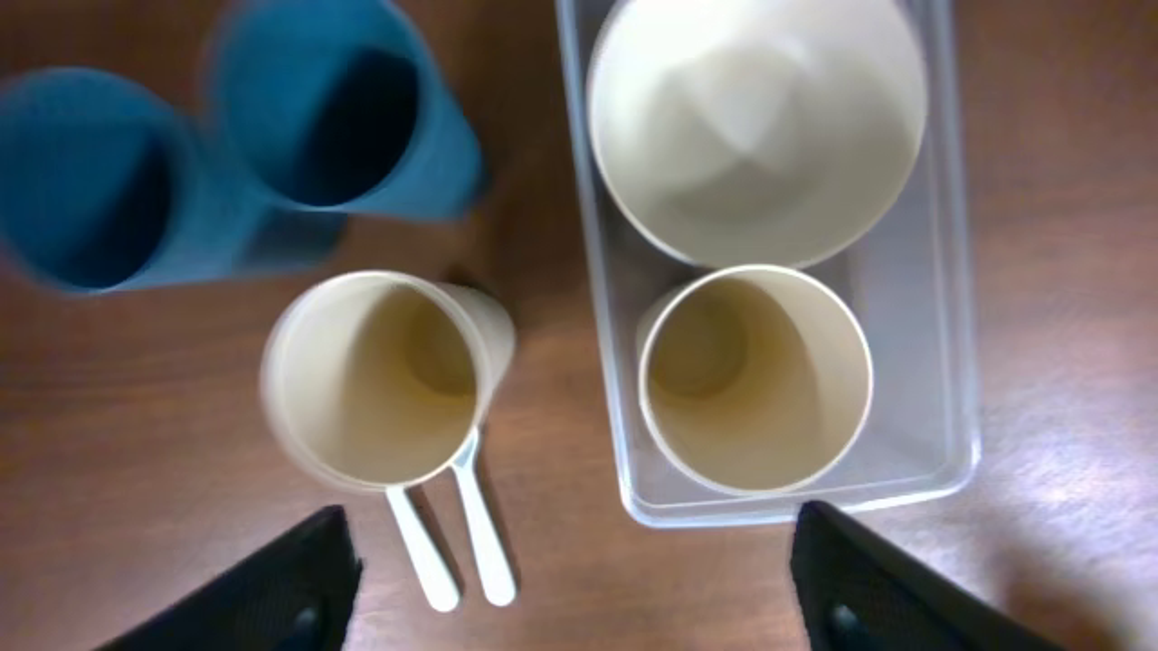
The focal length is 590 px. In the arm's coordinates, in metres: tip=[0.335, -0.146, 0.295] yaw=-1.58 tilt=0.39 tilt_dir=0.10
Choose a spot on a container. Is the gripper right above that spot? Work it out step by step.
Container: pixel (898, 277)
Going straight down, the gripper lands at: (599, 346)
Gap right in the picture ≈ 0.199 m
Gap up in the picture ≈ 0.049 m
Picture right, in the arm's axes = (cos(yaw), sin(yaw)) = (cos(-1.58), sin(-1.58)) = (-0.009, -1.000)
Picture up, in the arm's axes = (-sin(yaw), cos(yaw)) = (1.000, -0.009)
Move = gap right * picture right + gap up * picture up = 0.199 * (-0.009, -1.000) + 0.049 * (1.000, -0.009) = (0.047, -0.199) m
Goal = tip + move = (0.335, -0.146) + (0.047, -0.199) = (0.382, -0.345) m
Length of the move = sqrt(0.047^2 + (-0.199)^2) = 0.204 m
Lined up (within 0.02 m)? 0.204 >= 0.02, so no
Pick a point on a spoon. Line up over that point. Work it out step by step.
Spoon: pixel (496, 577)
Going straight down, the gripper lands at: (599, 346)
Gap right in the picture ≈ -0.070 m
Gap up in the picture ≈ -0.166 m
Picture right, in the arm's axes = (cos(yaw), sin(yaw)) = (cos(-1.58), sin(-1.58)) = (-0.009, -1.000)
Picture up, in the arm's axes = (-sin(yaw), cos(yaw)) = (1.000, -0.009)
Move = gap right * picture right + gap up * picture up = -0.070 * (-0.009, -1.000) + (-0.166) * (1.000, -0.009) = (-0.165, 0.071) m
Goal = tip + move = (0.335, -0.146) + (-0.165, 0.071) = (0.170, -0.075) m
Length of the move = sqrt((-0.165)^2 + 0.071^2) = 0.180 m
Lined up already (within 0.02 m)? 0.180 >= 0.02, so no
